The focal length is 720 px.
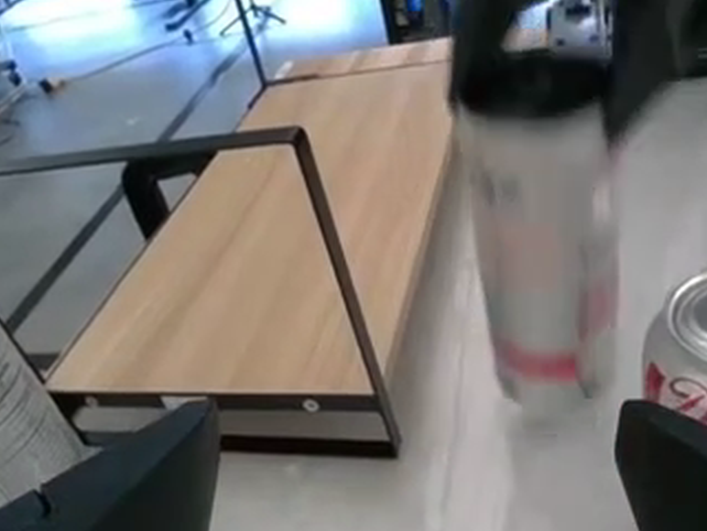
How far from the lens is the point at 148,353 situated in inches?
15.82

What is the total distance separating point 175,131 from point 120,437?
282.3 cm

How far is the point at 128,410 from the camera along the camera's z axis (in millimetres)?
411

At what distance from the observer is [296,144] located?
259 mm

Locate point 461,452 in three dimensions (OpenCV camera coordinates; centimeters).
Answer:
(5.5, 9.6, 35.9)

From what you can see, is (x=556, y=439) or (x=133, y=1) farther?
(x=133, y=1)

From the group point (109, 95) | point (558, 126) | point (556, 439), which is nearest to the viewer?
point (558, 126)

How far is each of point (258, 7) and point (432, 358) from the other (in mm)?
4097

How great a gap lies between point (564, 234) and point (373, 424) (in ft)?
0.468

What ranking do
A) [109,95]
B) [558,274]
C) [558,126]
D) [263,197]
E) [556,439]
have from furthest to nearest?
[109,95], [263,197], [556,439], [558,274], [558,126]

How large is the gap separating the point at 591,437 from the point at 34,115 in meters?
3.821

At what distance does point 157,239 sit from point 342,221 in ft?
0.447

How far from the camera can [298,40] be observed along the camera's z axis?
3.467 meters

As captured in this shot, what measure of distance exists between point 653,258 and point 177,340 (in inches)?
11.61

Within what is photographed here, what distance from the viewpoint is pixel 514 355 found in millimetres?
312

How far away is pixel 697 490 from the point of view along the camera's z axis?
0.276 ft

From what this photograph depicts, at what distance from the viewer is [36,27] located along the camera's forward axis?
4.580 metres

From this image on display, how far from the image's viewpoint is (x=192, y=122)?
10.253 feet

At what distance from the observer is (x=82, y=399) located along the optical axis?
39.3 centimetres

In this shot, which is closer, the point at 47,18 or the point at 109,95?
the point at 109,95

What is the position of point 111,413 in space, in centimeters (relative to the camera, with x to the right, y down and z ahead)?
(-14.4, 8.8, 41.7)

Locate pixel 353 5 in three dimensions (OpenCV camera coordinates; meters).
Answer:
(-0.001, -1.319, 3.720)

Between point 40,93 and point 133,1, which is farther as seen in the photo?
point 133,1
